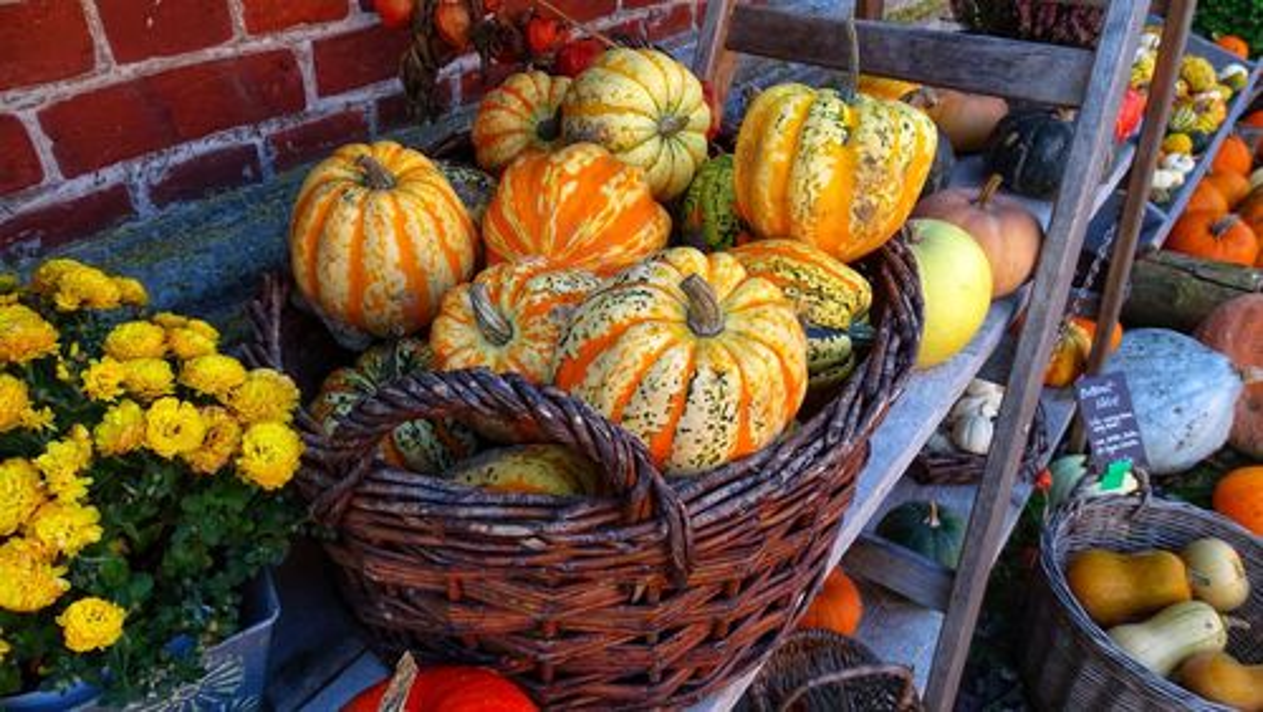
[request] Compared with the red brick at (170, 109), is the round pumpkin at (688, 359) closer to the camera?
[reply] yes
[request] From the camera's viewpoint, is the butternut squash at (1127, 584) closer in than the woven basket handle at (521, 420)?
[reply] no
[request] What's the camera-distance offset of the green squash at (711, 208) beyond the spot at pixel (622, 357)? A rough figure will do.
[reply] roughly 27 cm
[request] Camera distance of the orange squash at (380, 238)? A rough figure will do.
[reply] roughly 98 cm
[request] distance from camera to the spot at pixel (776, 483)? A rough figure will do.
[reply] roughly 83 cm
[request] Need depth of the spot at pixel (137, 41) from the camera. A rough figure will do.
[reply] roughly 103 cm
